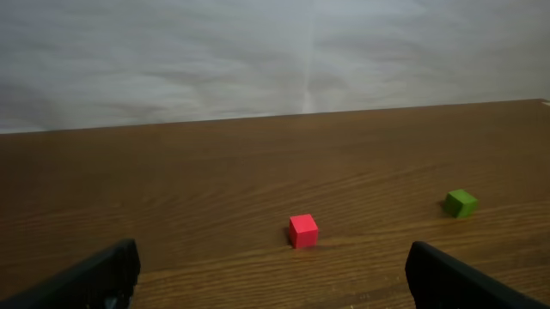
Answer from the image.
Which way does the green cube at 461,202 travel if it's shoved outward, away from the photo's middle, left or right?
right

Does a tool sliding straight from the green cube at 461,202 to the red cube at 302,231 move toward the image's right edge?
no

